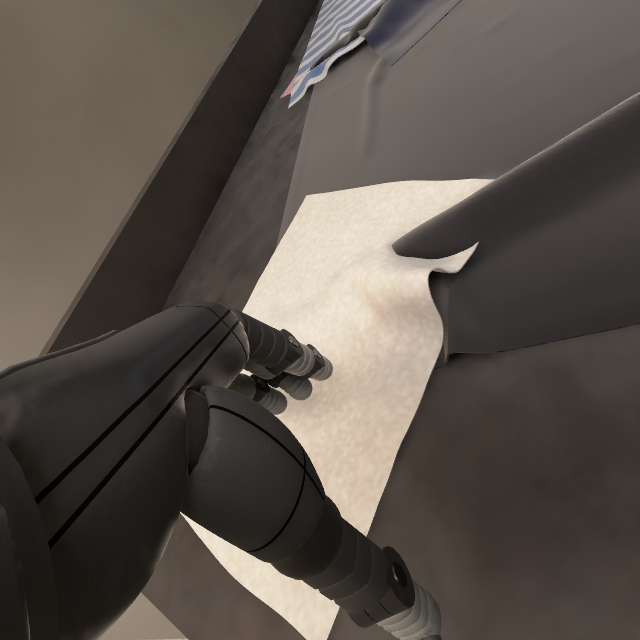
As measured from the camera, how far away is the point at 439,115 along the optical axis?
290mm

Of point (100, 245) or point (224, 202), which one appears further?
point (100, 245)

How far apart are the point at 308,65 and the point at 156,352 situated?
0.611 meters

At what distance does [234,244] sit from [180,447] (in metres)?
0.377

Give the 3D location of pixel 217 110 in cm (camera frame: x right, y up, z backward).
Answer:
(-14.2, 29.1, -54.3)

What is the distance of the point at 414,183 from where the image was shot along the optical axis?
268 mm

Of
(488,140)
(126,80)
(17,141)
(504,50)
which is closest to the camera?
(488,140)

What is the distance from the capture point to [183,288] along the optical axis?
0.455 m

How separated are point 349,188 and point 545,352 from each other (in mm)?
214

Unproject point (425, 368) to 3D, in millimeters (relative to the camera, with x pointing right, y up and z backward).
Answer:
(51, -23, -190)

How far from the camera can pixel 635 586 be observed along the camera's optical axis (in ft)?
0.368

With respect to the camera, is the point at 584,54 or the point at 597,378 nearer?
the point at 597,378

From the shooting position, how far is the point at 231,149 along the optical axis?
556 mm

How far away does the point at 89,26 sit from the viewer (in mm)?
704

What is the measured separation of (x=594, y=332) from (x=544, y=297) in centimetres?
2.6

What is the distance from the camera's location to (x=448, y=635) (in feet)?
0.442

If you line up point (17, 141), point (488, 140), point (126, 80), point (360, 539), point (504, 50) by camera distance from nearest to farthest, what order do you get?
point (360, 539)
point (488, 140)
point (504, 50)
point (17, 141)
point (126, 80)

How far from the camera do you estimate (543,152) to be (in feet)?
0.614

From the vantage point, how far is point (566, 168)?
0.181m

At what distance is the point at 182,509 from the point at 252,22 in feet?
2.380

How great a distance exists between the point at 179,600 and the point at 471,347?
21.4 centimetres

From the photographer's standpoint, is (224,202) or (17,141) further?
(17,141)

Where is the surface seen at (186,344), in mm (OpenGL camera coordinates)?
(-29, -5, -85)
